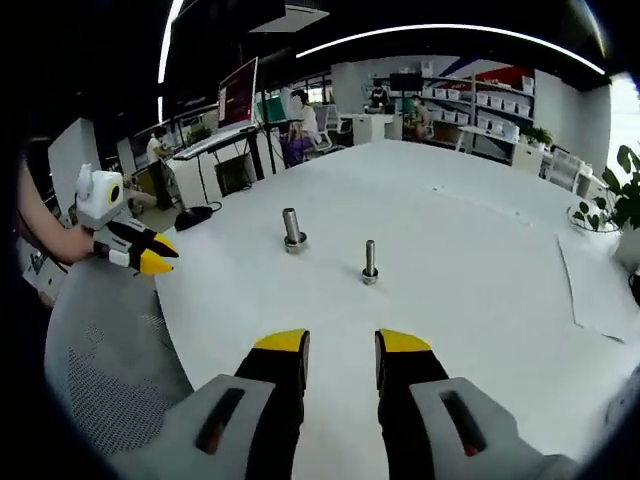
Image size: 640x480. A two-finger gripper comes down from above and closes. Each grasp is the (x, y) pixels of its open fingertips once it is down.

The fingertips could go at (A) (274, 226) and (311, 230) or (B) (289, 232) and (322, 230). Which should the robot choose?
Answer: A

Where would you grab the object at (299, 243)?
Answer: [[277, 229], [307, 228]]

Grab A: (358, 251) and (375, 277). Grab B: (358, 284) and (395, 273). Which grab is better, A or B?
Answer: A

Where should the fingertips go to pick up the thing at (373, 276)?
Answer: [[359, 264], [379, 259]]

